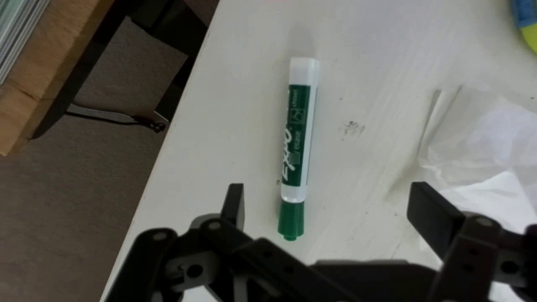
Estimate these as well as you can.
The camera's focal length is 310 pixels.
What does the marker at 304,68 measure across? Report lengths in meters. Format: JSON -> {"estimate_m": 0.017}
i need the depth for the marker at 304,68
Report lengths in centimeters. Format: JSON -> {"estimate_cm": 18.7}
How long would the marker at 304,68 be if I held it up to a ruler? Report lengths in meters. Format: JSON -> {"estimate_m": 0.119}
